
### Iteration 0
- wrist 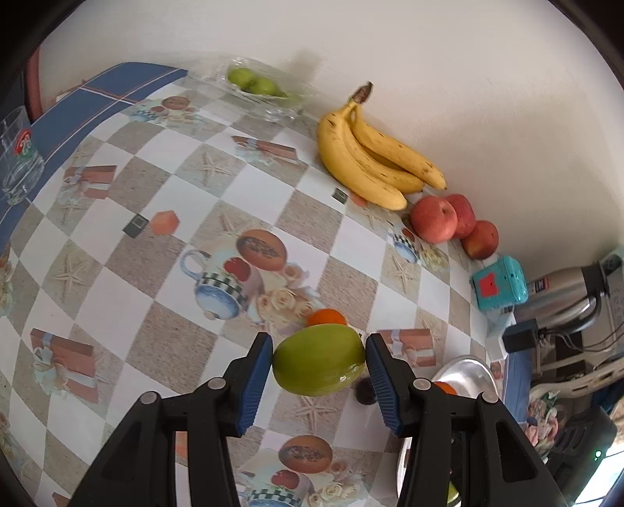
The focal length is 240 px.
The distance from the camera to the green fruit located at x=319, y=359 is 10.7 centimeters.
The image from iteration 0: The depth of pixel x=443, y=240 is 31.5 centimeters.

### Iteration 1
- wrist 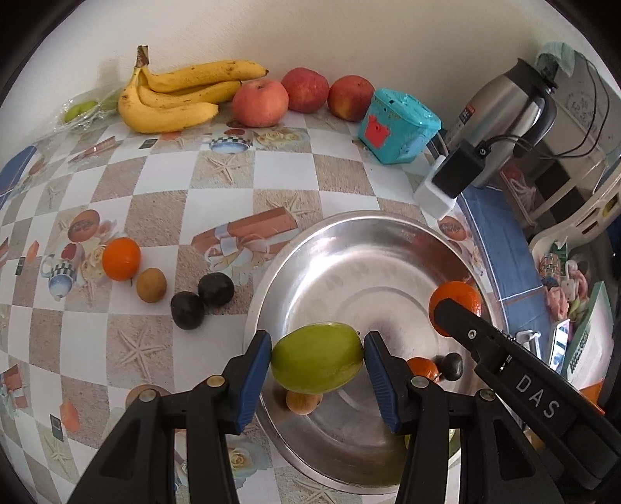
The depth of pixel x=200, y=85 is 22.8 centimeters.
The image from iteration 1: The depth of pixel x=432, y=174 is 25.6 centimeters.
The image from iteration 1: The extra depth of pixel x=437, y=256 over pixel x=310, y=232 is 3.9 centimeters.
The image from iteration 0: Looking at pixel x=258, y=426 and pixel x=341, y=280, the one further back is pixel x=341, y=280.
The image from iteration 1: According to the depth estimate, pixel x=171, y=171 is 20.3 centimeters from the camera.
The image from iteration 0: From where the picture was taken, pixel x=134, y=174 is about 19.2 centimeters away.
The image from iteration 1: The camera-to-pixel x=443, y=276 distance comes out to 21.7 centimeters.
